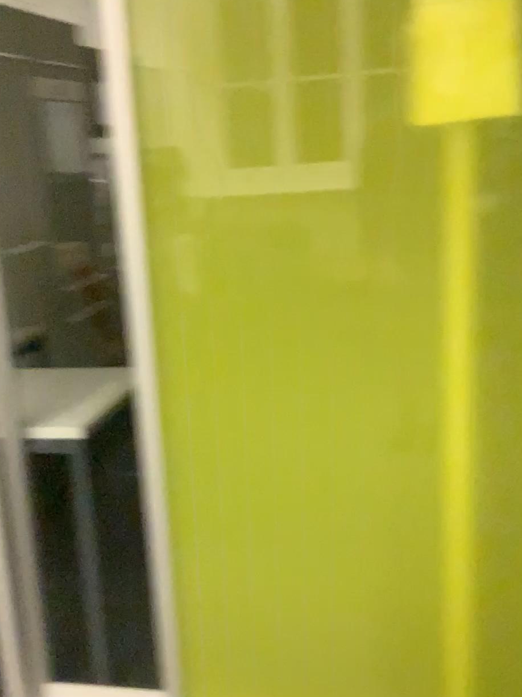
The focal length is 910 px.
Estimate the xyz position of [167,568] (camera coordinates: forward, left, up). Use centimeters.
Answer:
(208, 21, -50)

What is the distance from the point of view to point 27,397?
2.17 m

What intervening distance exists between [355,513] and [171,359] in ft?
1.71

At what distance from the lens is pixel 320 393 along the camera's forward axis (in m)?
1.94

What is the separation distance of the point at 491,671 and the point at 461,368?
69cm

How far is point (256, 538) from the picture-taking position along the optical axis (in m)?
2.05

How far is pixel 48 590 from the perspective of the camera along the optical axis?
2.86 m

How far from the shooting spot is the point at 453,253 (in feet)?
6.00

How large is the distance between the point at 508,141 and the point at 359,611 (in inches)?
41.1

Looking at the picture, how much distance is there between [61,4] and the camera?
180 cm

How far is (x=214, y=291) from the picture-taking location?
1.94 m

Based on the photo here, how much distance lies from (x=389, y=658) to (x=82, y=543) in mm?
1266

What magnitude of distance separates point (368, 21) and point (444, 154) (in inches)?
11.4

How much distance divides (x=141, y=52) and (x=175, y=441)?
2.67ft

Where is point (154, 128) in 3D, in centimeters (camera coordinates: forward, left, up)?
(185, 22, 44)

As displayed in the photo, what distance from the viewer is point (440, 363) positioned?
1.89m

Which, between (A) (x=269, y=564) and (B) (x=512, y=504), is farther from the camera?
(A) (x=269, y=564)

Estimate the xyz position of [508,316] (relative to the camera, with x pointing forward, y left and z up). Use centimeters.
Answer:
(184, -49, 6)

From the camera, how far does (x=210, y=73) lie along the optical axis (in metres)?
1.83
